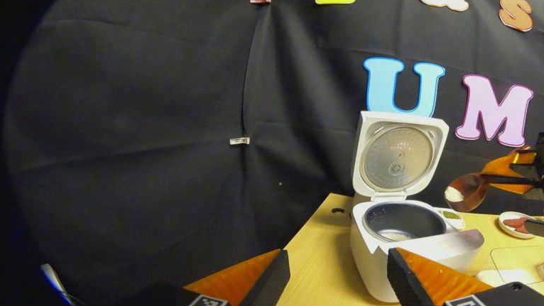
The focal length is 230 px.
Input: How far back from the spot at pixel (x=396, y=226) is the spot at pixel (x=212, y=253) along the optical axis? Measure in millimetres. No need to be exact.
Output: 373 millimeters, approximately.
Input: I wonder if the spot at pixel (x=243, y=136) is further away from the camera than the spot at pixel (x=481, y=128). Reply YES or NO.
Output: YES.
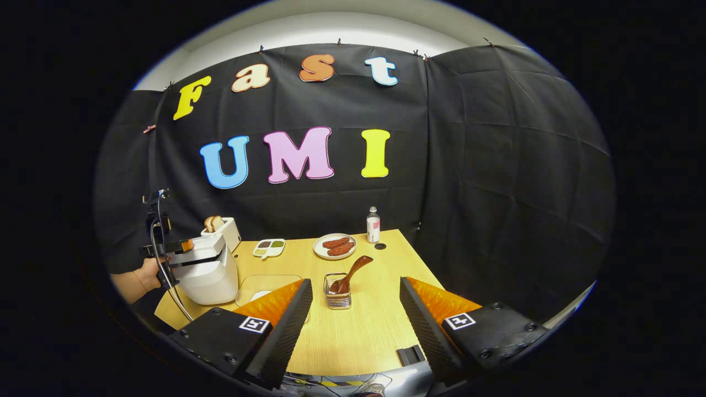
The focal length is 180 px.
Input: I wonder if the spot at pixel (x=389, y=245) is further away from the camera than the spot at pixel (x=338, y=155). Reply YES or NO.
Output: NO.
